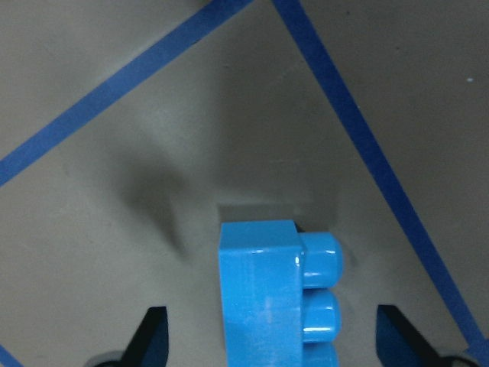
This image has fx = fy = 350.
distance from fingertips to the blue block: 1.6 centimetres
